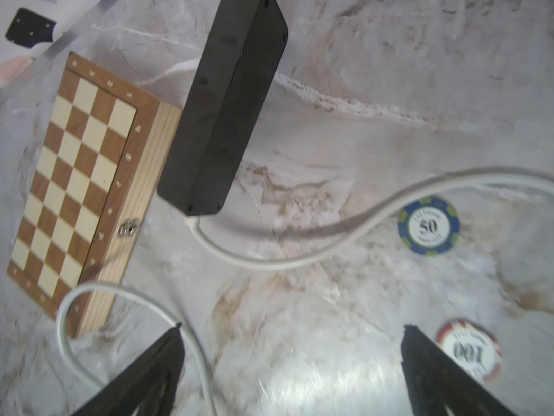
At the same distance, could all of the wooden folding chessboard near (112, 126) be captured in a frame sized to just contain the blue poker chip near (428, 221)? no
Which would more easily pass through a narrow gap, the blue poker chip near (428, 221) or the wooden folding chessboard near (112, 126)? the blue poker chip
